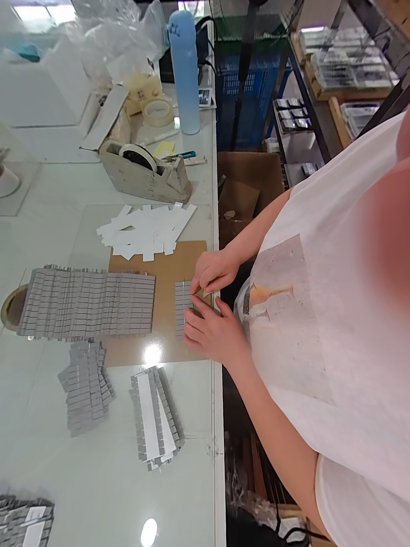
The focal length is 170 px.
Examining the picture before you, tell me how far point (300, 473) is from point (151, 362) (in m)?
0.277

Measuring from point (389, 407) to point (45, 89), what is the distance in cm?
76.8

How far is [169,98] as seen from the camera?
63.9 centimetres

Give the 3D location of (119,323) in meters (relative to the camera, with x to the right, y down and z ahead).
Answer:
(-0.172, 0.100, 0.347)

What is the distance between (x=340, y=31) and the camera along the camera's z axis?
88.0 cm

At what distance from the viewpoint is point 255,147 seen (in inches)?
57.67

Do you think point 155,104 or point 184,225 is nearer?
point 184,225

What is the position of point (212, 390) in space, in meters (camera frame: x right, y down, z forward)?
(0.015, 0.229, 0.339)

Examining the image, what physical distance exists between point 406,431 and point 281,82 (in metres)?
1.791

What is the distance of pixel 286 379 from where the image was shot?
22.6 centimetres

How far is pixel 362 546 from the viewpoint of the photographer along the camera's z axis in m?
0.164

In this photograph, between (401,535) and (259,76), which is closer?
(401,535)

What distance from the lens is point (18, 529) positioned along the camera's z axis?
0.263 meters

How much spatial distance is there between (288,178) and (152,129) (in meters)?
0.753

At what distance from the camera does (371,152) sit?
0.197 m

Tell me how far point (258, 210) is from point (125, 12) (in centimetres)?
108.6

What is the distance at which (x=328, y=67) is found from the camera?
77.1 cm

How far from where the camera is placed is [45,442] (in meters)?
0.312

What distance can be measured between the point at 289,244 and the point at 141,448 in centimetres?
41.6

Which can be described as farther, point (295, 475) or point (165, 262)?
point (165, 262)

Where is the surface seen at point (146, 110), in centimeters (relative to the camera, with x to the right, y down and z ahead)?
(-20.1, -55.7, 59.2)

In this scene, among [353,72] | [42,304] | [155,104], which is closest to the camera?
[42,304]

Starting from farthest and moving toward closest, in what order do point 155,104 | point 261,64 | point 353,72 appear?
point 261,64 > point 353,72 > point 155,104
